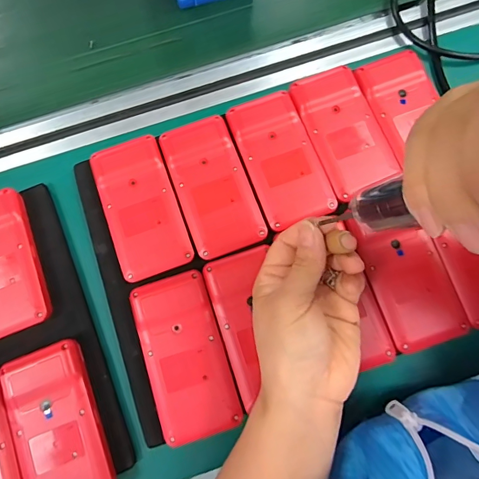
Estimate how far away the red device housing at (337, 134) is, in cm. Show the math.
Edges: (318, 73), (370, 185)
Actual size ≈ 11.5 cm
Apparent size = √((370 − 318)² + (185 − 73)²) = 123 px
Focal length ≈ 390 px
Distance = focal length × actual size ÷ apparent size = 390 × 11.5 ÷ 123 = 36.5 cm
